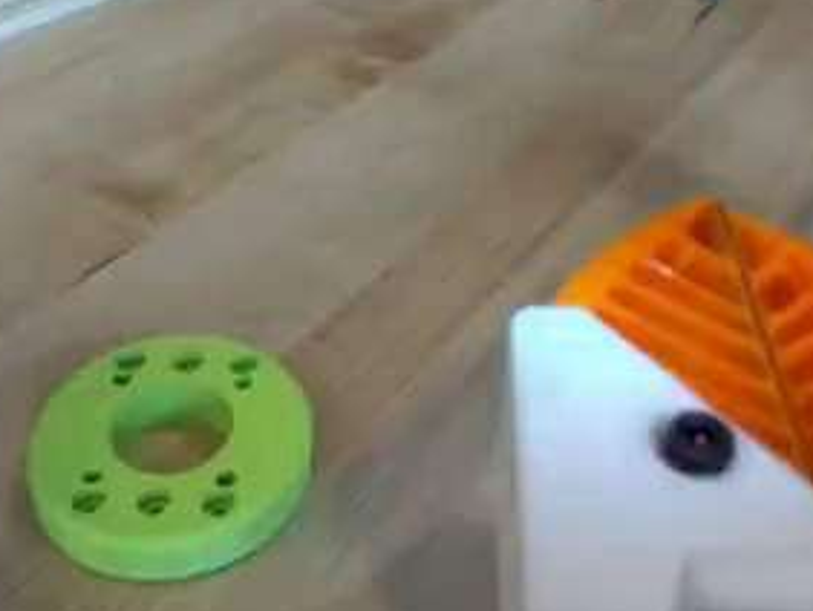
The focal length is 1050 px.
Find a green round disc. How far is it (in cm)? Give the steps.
Pixel: (154, 525)
Opposite edges: (27, 458), (309, 458)
Apparent size = 309 - 27 = 282 px
Real size ≈ 8.7 cm
Depth = focal length · real size / apparent size = 1050 · 8.7 / 282 = 32.4 cm
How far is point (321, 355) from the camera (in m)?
0.394
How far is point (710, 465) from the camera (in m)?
0.116
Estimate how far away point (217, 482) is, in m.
0.322
